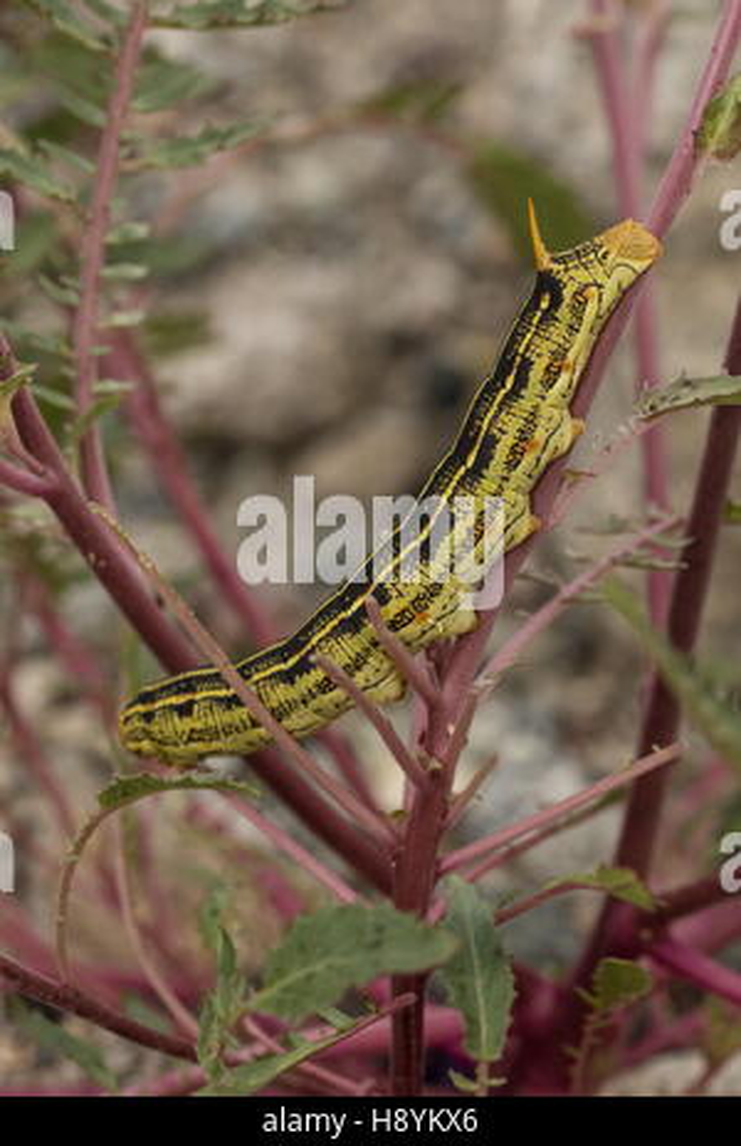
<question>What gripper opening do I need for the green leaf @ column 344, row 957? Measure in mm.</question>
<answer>8 millimeters</answer>
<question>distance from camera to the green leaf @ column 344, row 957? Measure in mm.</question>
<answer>222 millimeters</answer>
